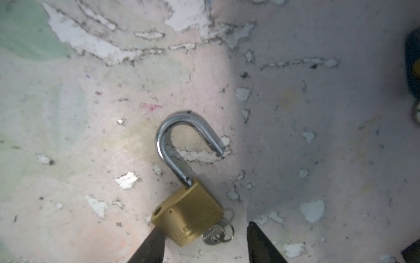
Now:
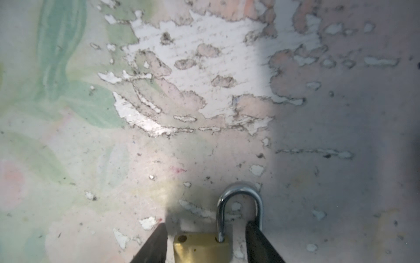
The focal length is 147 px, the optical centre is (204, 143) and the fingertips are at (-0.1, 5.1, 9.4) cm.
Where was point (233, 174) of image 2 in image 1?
[217, 103]
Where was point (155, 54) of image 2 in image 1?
out of view
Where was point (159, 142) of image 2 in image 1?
[122, 72]
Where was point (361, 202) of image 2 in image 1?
[347, 115]
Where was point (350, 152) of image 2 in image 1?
[335, 58]
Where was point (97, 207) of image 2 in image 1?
[58, 173]
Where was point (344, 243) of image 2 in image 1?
[333, 162]
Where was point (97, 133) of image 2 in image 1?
[33, 70]
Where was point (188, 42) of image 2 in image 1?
out of view
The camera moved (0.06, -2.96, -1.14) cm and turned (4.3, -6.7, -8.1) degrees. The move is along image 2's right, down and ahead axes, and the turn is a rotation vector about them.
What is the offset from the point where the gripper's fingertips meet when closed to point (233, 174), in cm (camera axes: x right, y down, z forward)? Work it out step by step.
Same point in image 1: (217, 103)
Lens distortion: small
Without the rotation = (217, 103) rotated by (-4.3, 6.7, 8.1) degrees = (239, 117)
Disparity in y = 117 - 174 = -57 px
Pixels from centre = 117 - 143 = -26 px
Depth = (focal length * move down - pixels from centre * move ahead) / disparity = (147 * (-2.96) - (-26) * (-1.14)) / (-57) = (-435.12 - 29.64) / (-57) = -464.76 / (-57) = 8.2 cm
Right of the camera = (x - centre x) * depth / focal length = (233 - 204) * 8.2 / 147 = 1.6 cm
Down from the camera = (y - centre y) * depth / focal length = (174 - 143) * 8.2 / 147 = 1.7 cm
Offset = (right, down, depth) - fingertips = (1.6, 1.7, 8.2) - (-0.1, 5.1, 9.4) = (1.7, -3.4, -1.2) cm
Between the fingers? no
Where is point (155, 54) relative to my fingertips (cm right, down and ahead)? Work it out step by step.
Same point in image 1: out of view, so can't triangulate
Estimated depth ≈ 7.6 cm
Right of the camera ≈ -2.5 cm
Down from the camera ≈ -4.3 cm
Offset = (right, down, depth) - fingertips = (-2.5, -4.3, 7.6) - (-0.1, 5.1, 9.4) = (-2.4, -9.4, -1.8) cm
Between the fingers? no
